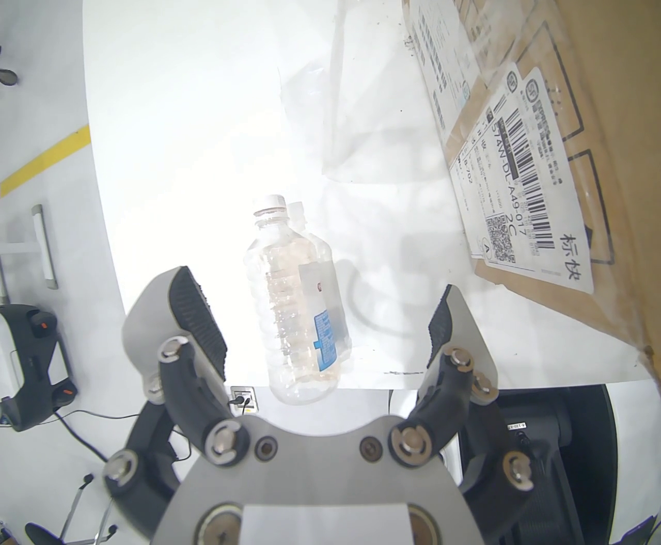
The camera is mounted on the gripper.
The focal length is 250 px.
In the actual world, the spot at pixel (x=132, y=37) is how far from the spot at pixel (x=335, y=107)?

302 mm

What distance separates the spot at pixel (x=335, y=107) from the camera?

237 mm

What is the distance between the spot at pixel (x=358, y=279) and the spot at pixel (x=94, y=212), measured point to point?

1592 mm

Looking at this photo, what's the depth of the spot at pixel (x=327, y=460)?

56 mm

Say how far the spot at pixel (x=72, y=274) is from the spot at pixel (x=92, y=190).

485 mm

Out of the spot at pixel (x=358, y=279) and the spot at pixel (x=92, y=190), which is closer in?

The spot at pixel (x=358, y=279)

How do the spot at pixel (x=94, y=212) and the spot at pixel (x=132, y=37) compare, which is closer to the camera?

The spot at pixel (x=132, y=37)

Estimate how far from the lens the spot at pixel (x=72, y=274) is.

1298 mm

